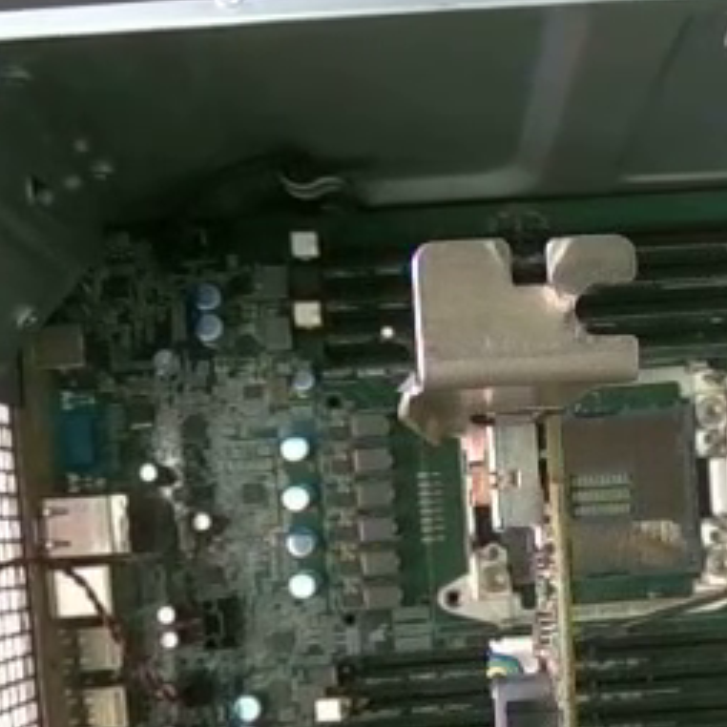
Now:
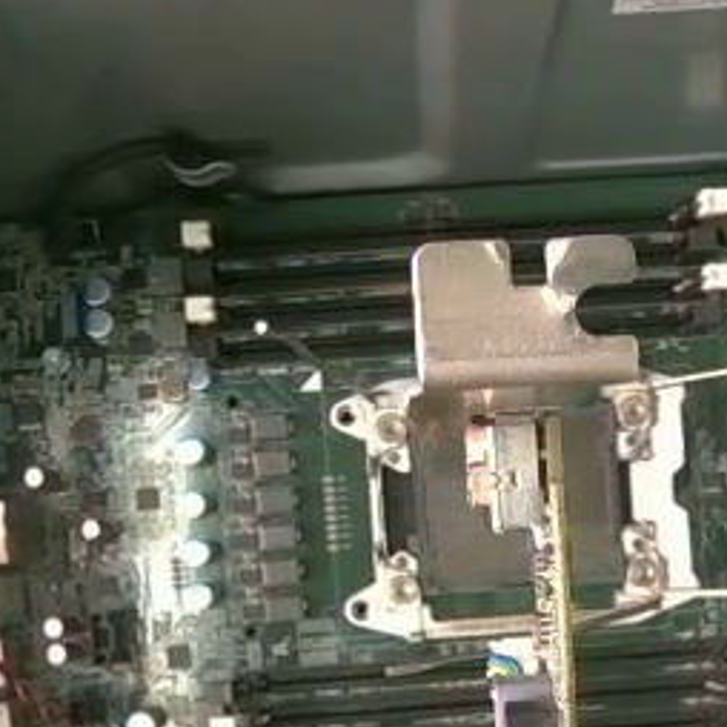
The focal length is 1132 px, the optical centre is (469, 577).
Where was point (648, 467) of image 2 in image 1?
[726, 464]
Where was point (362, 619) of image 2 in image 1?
[454, 607]
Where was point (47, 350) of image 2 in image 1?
[158, 352]
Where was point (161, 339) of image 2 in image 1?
[266, 342]
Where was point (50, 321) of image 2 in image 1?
[160, 325]
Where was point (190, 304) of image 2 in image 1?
[299, 309]
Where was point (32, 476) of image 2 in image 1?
[147, 471]
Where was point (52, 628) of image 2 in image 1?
[166, 615]
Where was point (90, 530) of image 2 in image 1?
[201, 522]
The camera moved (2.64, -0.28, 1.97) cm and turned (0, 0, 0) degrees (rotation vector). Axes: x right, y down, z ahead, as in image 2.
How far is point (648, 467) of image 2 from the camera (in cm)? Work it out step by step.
In image 1: (726, 464)
Lens distortion: small
Corrected for the turn = (726, 464) rotated by (0, 0, 0) degrees = (726, 464)
Parallax in x = 726 - 648 = 78 px
Pixels from centre = 726 - 469 = 257 px
Depth = (focal length * move right - pixels from centre * move ahead) / parallax = (1132 * 2.64 - 257 * 1.97) / 78 = (2988.48 - 506.29) / 78 = 2482.19 / 78 = 31.8 cm
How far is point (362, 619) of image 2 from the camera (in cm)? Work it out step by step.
In image 1: (454, 607)
Lens distortion: small
Corrected for the turn = (454, 607) rotated by (0, 0, 0) degrees = (454, 607)
Parallax in x = 454 - 362 = 92 px
Pixels from centre = 454 - 469 = -15 px
Depth = (focal length * move right - pixels from centre * move ahead) / parallax = (1132 * 2.64 - (-15) * 1.97) / 92 = (2988.48 - (-29.55)) / 92 = 3018.03 / 92 = 32.8 cm
